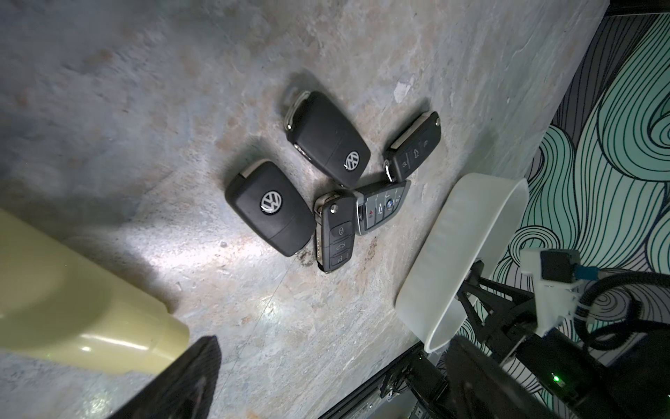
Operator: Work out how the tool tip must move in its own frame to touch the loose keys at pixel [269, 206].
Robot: Left by 1.3 inches, up by 1.2 inches and forward by 2.2 inches.
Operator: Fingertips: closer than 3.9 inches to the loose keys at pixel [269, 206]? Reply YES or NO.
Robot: YES.
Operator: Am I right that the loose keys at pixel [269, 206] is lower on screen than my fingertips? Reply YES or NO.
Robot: NO.
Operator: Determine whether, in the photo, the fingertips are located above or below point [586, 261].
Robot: Below.
